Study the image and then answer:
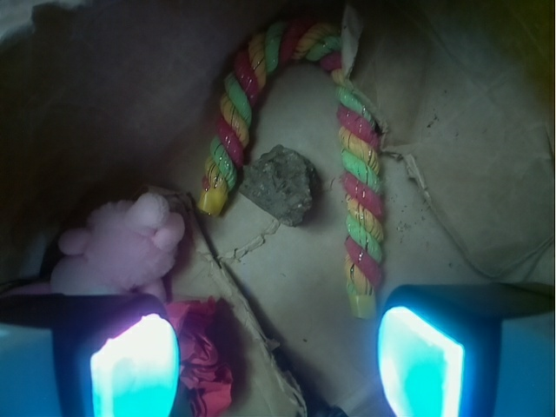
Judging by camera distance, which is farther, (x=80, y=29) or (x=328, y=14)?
(x=328, y=14)

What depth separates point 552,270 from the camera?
0.384 ft

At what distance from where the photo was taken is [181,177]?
162mm

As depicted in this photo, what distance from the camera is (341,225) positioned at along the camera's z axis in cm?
14.8

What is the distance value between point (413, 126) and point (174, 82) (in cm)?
12.0

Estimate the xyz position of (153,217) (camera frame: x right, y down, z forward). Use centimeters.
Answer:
(-4.7, 0.2, 12.0)

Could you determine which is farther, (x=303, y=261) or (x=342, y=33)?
(x=303, y=261)

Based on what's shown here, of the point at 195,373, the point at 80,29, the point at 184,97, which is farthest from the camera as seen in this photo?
the point at 184,97

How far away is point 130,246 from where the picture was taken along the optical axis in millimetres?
129

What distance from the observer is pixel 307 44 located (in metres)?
0.134

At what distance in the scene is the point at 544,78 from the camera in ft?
0.361

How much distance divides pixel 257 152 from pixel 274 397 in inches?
4.89

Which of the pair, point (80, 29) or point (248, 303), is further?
point (248, 303)

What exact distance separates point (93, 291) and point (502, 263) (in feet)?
0.627

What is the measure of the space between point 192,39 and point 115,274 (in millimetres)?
114

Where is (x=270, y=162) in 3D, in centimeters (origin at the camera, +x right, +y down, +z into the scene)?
(0.3, -2.3, 13.1)

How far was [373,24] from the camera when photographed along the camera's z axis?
5.13 inches

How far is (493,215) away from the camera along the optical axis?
12.8 cm

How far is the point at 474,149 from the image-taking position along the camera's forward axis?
0.132m

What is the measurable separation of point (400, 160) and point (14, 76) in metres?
0.166

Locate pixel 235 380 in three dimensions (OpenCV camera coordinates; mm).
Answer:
(-15, 88, 146)

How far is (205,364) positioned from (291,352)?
5.0cm

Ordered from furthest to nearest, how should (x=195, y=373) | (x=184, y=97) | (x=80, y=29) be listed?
(x=184, y=97) → (x=195, y=373) → (x=80, y=29)
